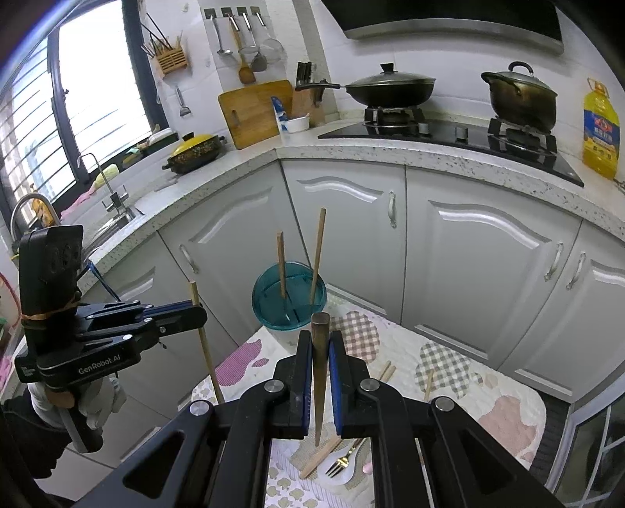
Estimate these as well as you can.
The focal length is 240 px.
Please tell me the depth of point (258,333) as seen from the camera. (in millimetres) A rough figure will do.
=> 493 mm.
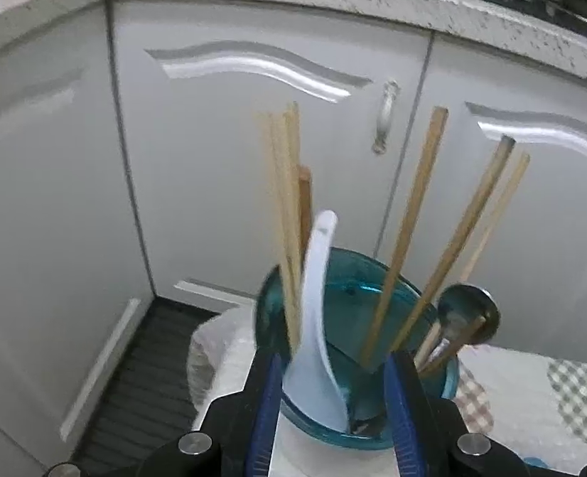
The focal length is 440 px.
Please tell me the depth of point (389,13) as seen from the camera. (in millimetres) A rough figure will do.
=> 446 mm.
